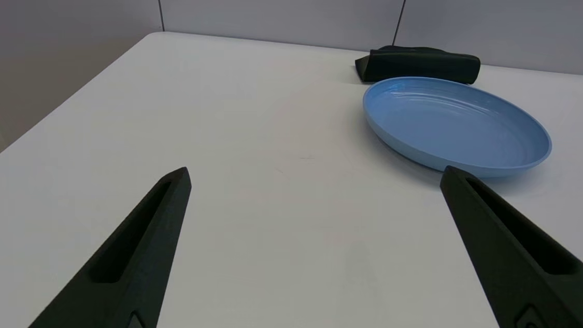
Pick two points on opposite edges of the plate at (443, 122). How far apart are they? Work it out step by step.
True size ≈ 19.2 cm
Edge pixels: (364, 107), (551, 149)
Apparent size = √((551 - 364)² + (149 - 107)²) = 192 px
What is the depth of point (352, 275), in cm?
23.3
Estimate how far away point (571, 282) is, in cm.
7.2
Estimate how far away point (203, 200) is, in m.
0.277
